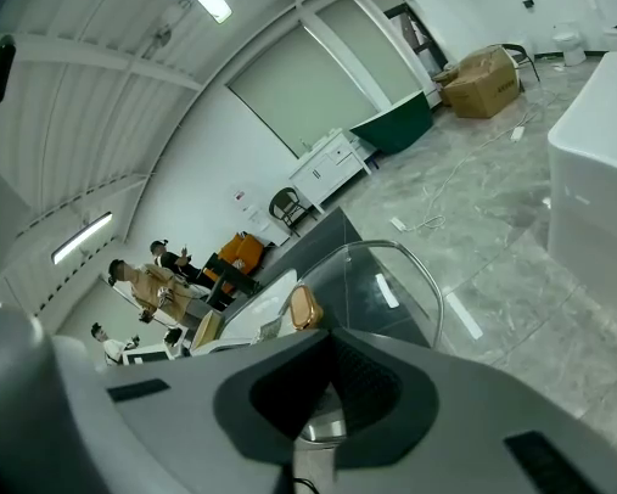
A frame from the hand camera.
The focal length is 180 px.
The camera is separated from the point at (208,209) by 3.31 m.
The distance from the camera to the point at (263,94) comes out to 2.41 m.
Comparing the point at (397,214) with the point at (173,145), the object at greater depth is the point at (173,145).
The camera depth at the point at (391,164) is 2.21 m.
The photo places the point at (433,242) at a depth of 1.04 m.
